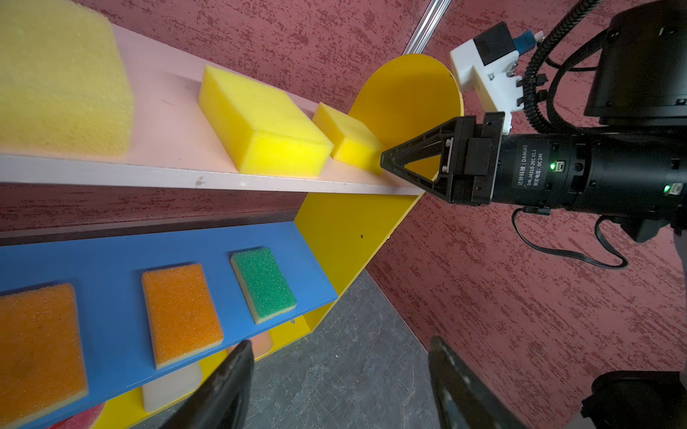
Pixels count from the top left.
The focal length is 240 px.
- Less than 160 mm from the camera: is that where pixel 116,272 is? Return a boolean.
- False
- how far away is pixel 89,199 from the camera in this shot
[mm] Answer in a sentence.
- Looking through the camera, pixel 89,199 is about 472 mm away.
- Can you tell how far pixel 573,169 is from the camera in mm? Answer in a sentence.
- Pixel 573,169 appears at a camera distance of 176 mm.
- Quick one: depth of pixel 610,275 in mm? Answer in a sentence.
- The camera sees pixel 610,275 at a depth of 493 mm.
- What's the depth of pixel 549,270 in this frame in mm? Answer in a sentence.
- Pixel 549,270 has a depth from the camera of 555 mm.
- Which has the lower depth value, pixel 364,121 or pixel 427,49? Answer in a sentence.
- Of pixel 364,121 and pixel 427,49, the camera is closer to pixel 364,121.
